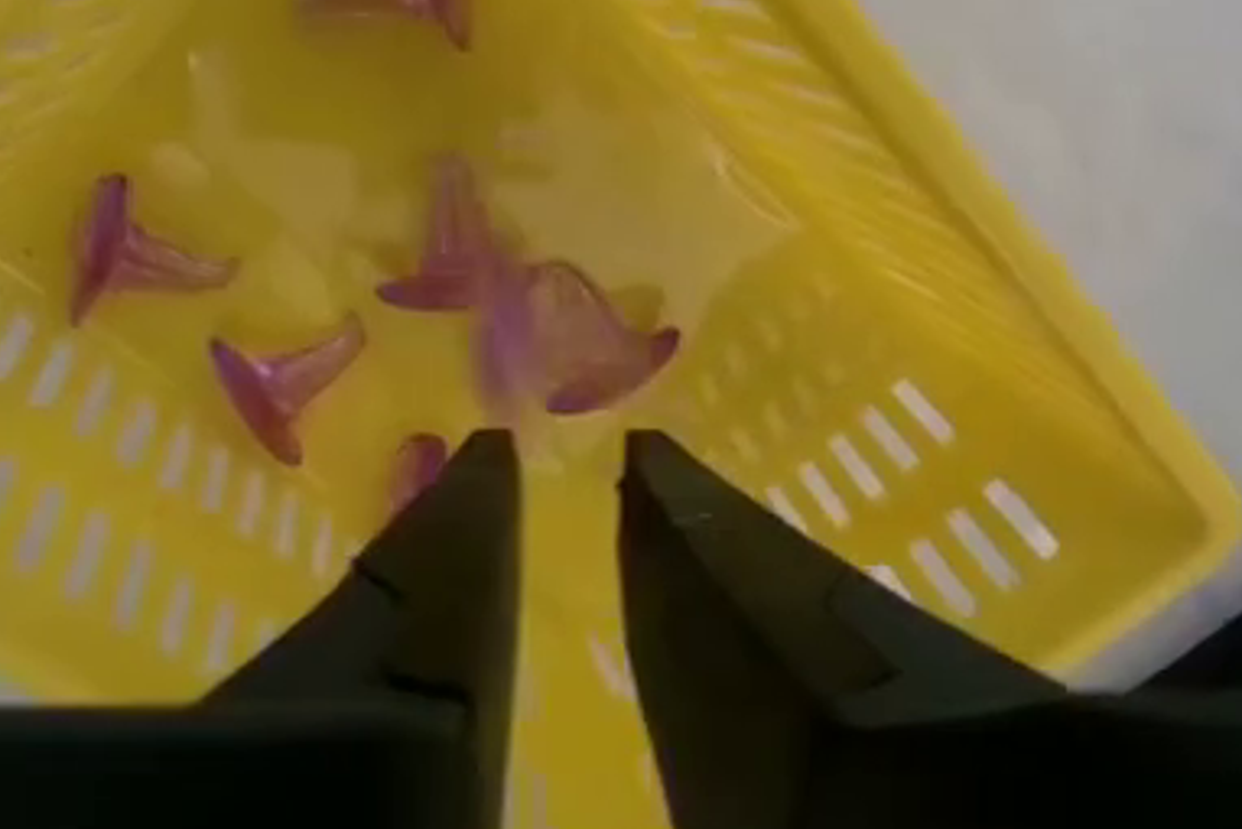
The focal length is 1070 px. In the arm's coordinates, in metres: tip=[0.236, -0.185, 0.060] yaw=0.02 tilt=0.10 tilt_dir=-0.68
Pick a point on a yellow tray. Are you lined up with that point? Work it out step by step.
Yellow tray: pixel (40, 499)
Going straight down, the gripper lands at: (528, 273)
Gap right in the image ~ -0.066 m
Gap up in the image ~ -0.017 m
Image right, in the arm's axes = (cos(yaw), sin(yaw)) = (cos(0.02), sin(0.02)) = (1.000, 0.020)
Image up, in the arm's axes = (-sin(yaw), cos(yaw)) = (-0.020, 1.000)
Move = gap right * image right + gap up * image up = -0.066 * (1.000, 0.020) + (-0.017) * (-0.020, 1.000) = (-0.066, -0.018) m
Goal = tip + move = (0.236, -0.185) + (-0.066, -0.018) = (0.170, -0.203) m
Distance to move = sqrt((-0.066)**2 + (-0.018)**2) = 0.068 m
Lined up (within 0.02 m)? 0.068 >= 0.02, so no
